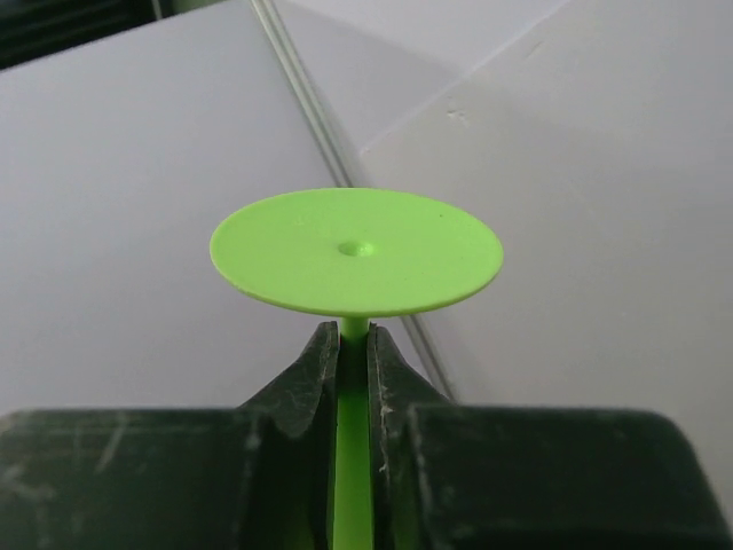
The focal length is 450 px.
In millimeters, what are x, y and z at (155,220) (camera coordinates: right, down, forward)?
(-330, -96, 719)

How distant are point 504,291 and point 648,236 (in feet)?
0.723

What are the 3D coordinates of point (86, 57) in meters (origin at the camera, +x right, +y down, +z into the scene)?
(-0.426, -0.345, 0.691)

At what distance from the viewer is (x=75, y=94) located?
687 millimetres

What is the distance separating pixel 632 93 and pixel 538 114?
0.280 ft

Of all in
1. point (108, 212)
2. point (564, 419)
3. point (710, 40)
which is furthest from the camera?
point (108, 212)

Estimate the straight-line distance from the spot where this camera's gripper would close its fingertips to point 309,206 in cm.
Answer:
4.6

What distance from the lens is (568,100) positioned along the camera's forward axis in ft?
1.105

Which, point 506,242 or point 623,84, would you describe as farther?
point 506,242

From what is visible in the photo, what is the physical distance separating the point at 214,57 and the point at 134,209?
11.23 inches

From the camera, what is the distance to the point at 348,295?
0.091 meters

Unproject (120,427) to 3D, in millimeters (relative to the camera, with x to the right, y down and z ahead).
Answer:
(-18, 11, 34)

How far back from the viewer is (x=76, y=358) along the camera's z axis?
0.686 m

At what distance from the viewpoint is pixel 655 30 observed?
26.1cm

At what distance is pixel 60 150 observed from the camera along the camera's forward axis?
681 mm

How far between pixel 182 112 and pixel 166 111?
0.024m

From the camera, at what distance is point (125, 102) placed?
0.707 meters

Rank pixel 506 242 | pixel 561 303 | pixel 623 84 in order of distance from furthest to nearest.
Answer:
pixel 506 242
pixel 561 303
pixel 623 84

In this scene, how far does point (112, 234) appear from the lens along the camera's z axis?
701 millimetres

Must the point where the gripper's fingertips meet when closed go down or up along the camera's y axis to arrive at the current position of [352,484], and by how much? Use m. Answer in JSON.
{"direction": "down", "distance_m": 0.035}

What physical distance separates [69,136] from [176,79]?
188 mm

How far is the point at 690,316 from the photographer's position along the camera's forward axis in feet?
1.079

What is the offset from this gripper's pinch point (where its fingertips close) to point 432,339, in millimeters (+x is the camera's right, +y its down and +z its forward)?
(135, 92, 684)

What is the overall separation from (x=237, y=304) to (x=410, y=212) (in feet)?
2.203

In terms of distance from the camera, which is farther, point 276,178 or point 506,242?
point 276,178

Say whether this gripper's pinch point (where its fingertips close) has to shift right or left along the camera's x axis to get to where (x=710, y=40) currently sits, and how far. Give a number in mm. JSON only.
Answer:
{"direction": "right", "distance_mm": 191}

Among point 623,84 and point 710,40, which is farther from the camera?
point 623,84
